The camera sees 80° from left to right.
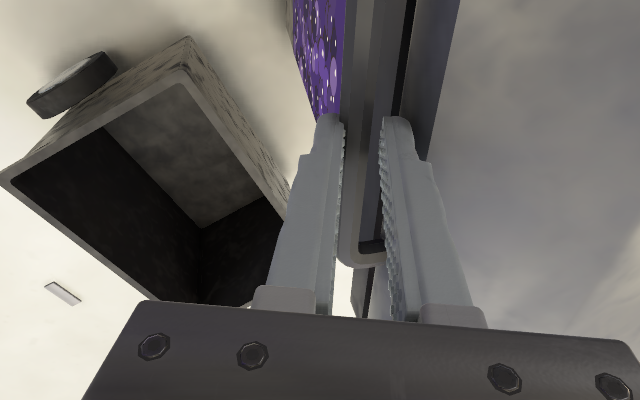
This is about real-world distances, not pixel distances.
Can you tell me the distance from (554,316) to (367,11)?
0.534 feet

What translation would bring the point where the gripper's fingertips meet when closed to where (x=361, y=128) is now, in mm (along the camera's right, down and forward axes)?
(-2, 1, -15)

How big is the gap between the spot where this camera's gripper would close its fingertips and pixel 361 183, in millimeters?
22

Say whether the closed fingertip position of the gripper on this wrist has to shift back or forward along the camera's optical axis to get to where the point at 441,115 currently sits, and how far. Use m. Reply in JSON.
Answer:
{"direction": "back", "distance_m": 0.022}

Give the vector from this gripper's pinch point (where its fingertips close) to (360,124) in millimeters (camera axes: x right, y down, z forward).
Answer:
(-2, -1, -16)

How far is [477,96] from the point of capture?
0.136 m

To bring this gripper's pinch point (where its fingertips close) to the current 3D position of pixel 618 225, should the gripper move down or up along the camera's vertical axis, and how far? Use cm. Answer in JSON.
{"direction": "down", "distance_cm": 3.9}

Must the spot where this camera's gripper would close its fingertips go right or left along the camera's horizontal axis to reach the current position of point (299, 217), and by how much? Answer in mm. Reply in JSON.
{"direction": "left", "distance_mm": 24}

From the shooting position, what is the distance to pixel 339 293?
148.0cm

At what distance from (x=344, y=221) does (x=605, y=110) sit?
10.5 centimetres

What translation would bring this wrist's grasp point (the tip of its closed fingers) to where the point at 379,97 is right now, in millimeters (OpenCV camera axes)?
(14, -27, 43)

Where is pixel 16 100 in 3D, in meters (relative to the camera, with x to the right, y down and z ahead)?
(-0.674, -0.221, 0.852)

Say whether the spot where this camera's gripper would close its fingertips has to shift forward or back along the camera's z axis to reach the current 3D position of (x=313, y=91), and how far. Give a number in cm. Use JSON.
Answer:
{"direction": "forward", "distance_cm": 35.0}

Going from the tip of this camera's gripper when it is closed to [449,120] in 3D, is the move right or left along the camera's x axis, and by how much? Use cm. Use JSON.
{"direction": "right", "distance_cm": 3.0}

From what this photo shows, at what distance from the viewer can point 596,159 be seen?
0.454 feet

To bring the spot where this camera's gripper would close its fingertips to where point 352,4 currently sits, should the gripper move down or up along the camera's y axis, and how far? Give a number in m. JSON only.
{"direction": "up", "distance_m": 0.036}

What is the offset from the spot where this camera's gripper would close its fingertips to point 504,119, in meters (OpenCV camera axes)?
(0.048, 0.000, -0.027)

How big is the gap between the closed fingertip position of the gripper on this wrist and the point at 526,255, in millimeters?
90

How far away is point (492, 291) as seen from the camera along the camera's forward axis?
0.604 feet

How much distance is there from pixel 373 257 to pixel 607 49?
0.409 feet
